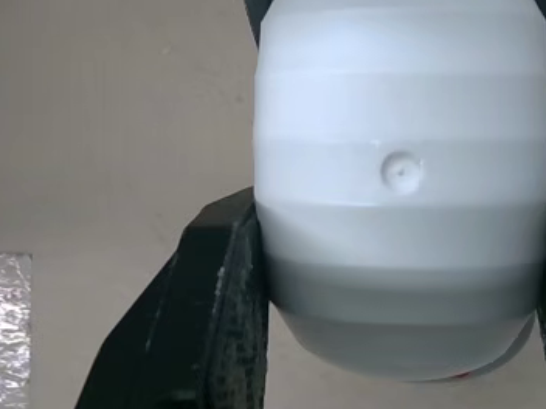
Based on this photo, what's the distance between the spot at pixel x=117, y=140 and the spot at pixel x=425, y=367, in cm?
15.0 cm

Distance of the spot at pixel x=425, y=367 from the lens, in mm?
88 mm

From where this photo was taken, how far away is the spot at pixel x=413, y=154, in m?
0.078 m

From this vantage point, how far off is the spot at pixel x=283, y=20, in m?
0.092 m

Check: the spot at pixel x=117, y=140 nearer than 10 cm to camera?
nope

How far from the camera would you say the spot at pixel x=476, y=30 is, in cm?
8.0 cm

